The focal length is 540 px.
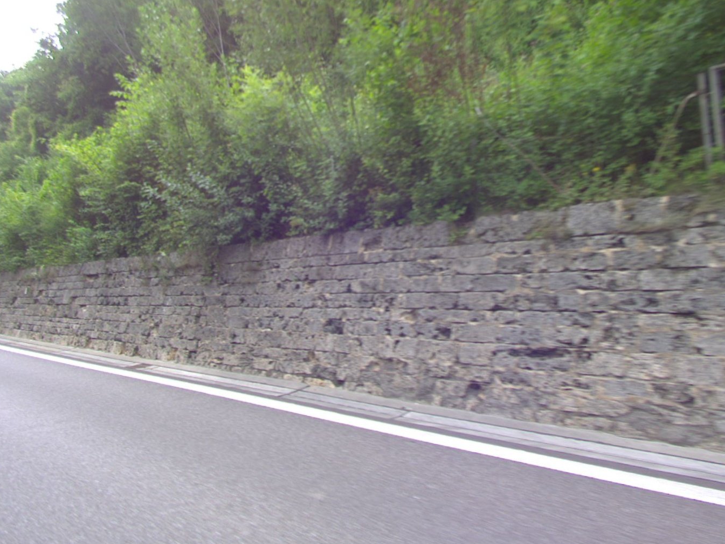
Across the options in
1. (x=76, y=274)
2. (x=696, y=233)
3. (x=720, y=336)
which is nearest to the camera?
(x=720, y=336)

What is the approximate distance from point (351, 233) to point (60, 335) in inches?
424

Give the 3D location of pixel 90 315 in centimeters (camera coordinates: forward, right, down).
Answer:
(1364, -693, 109)

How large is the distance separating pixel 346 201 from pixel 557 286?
12.9 feet

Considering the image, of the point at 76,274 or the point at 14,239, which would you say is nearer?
the point at 76,274

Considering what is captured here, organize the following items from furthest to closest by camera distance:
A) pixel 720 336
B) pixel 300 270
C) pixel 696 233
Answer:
pixel 300 270 > pixel 696 233 > pixel 720 336

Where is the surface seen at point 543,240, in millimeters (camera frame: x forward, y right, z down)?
(6041, 2019, -336)

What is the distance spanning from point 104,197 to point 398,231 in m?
9.67

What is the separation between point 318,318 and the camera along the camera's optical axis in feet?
26.5

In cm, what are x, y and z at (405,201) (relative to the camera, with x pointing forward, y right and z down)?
(772, 61, -98)

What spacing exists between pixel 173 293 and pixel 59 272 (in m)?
7.34

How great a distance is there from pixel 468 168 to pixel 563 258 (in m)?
1.71

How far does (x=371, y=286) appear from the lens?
7.56 meters

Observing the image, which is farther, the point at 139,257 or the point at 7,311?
the point at 7,311

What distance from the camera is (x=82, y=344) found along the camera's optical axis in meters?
13.5

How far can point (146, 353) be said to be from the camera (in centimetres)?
1124

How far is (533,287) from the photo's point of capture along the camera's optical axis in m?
5.96

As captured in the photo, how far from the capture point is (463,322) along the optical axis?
6461 millimetres

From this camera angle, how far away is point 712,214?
5033 mm

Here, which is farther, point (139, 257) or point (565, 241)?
point (139, 257)

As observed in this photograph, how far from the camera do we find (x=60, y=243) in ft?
55.6

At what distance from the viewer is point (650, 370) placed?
5.00 meters

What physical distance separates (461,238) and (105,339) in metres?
9.70
